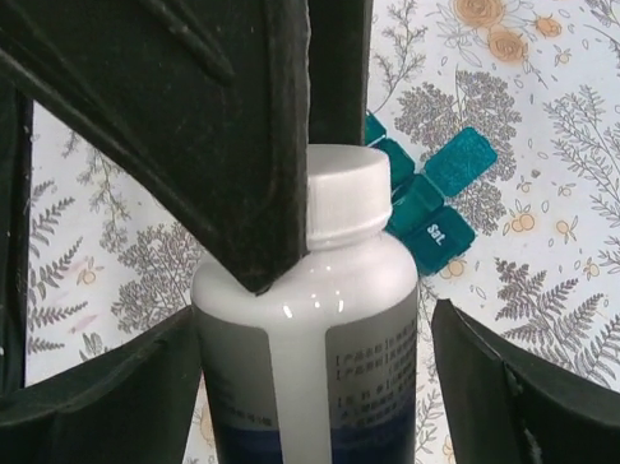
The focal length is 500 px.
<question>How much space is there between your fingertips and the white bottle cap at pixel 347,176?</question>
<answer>2.6 in</answer>
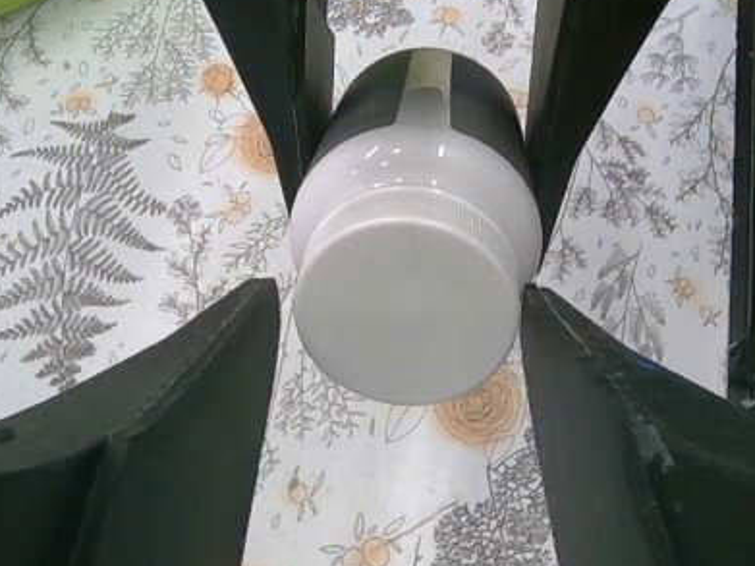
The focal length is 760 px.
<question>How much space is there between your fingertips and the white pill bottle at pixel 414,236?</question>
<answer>1.1 in</answer>
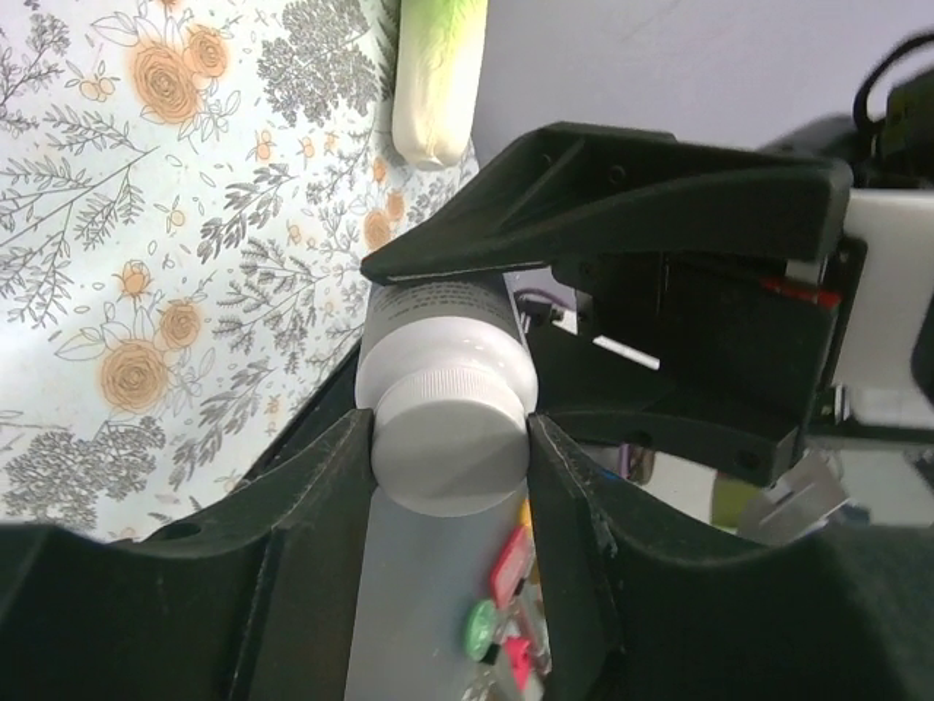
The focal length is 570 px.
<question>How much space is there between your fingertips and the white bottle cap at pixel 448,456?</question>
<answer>0.5 in</answer>
